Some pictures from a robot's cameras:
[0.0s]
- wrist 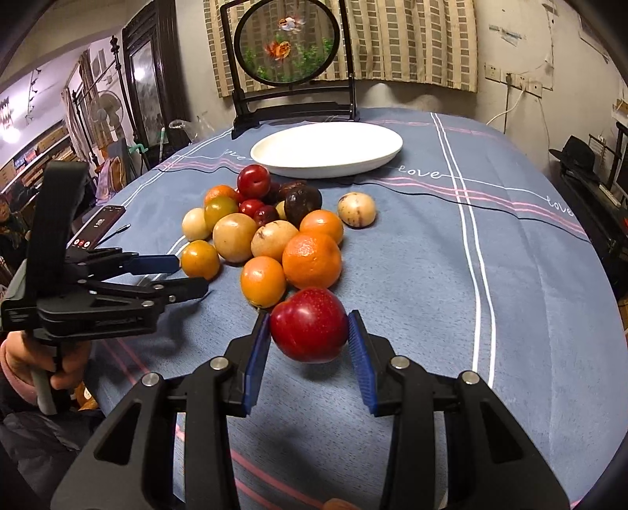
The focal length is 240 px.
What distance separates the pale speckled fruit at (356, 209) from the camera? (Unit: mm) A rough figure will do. 230 mm
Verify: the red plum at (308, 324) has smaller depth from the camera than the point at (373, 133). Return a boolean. true
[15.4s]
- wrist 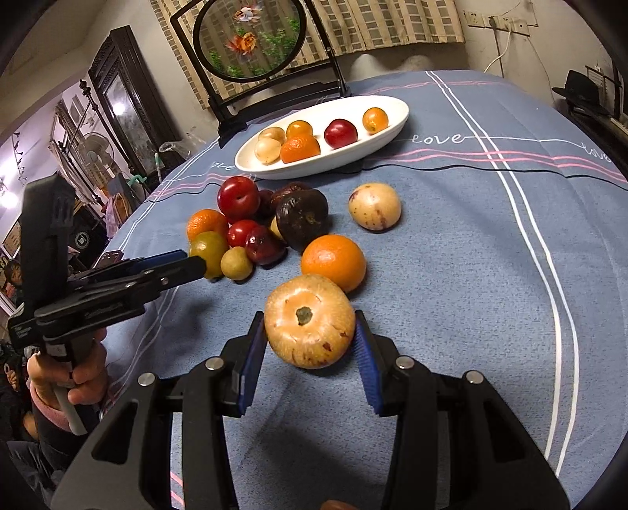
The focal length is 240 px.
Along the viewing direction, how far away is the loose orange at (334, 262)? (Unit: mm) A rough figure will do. 133 mm
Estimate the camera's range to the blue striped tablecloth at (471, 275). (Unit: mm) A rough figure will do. 120 mm
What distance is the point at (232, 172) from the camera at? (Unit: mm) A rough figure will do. 379 mm
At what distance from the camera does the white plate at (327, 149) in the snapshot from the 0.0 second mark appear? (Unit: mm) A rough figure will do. 409 mm
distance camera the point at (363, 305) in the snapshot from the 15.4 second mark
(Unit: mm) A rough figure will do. 139 mm
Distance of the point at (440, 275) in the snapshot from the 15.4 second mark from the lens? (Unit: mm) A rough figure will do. 130 mm
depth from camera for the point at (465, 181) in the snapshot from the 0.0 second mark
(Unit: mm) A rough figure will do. 280 mm
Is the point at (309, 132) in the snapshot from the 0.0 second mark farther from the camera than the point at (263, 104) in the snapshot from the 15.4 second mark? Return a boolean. false
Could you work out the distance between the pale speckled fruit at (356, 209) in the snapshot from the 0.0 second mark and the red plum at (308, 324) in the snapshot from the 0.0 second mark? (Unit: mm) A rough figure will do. 153 mm
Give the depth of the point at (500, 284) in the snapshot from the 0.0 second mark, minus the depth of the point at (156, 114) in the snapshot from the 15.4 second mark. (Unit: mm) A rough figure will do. -1021 mm
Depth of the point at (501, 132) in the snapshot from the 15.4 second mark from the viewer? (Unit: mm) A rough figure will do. 195 mm
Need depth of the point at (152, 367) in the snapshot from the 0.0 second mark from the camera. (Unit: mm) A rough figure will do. 138 mm
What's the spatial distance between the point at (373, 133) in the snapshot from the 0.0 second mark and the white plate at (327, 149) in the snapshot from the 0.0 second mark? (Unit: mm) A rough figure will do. 95 mm
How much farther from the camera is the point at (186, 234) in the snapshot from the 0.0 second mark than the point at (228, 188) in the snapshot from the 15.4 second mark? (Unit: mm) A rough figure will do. 51 mm
